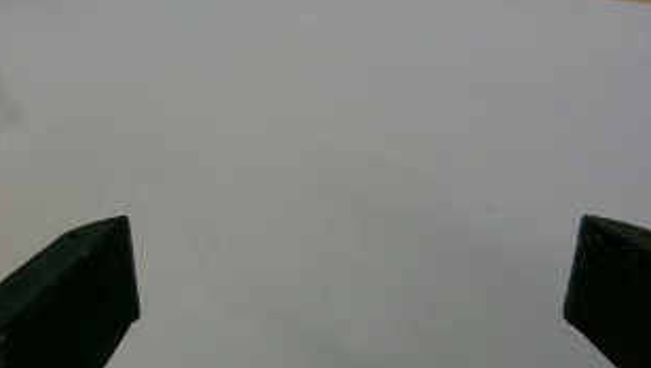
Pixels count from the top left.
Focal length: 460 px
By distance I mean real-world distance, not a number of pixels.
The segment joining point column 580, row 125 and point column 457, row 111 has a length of 5.9 centimetres.
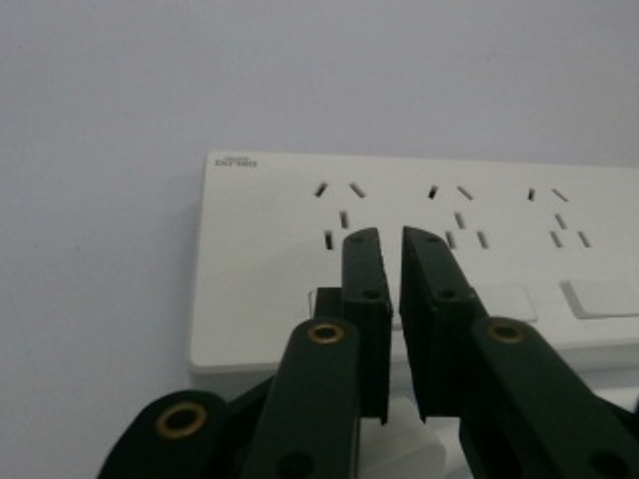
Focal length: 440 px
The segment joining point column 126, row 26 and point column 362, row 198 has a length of 19.1 centimetres.
